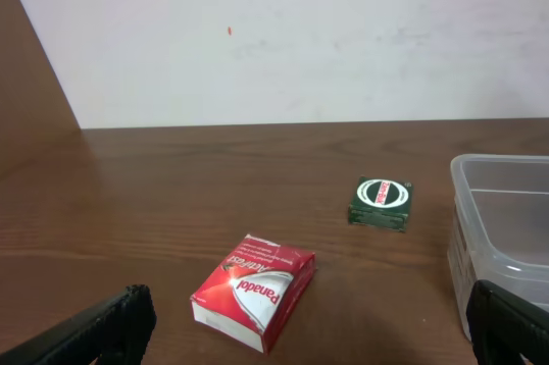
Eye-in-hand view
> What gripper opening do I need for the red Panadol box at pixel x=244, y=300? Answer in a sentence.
To fit around the red Panadol box at pixel x=244, y=300, the fingers should spread 7.1 centimetres.
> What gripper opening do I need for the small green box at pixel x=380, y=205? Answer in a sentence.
To fit around the small green box at pixel x=380, y=205, the fingers should spread 6.0 centimetres.
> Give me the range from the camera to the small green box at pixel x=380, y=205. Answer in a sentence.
The small green box at pixel x=380, y=205 appears at a camera distance of 35.2 centimetres.
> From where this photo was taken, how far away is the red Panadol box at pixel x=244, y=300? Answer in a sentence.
The distance between the camera and the red Panadol box at pixel x=244, y=300 comes out to 25.2 centimetres.
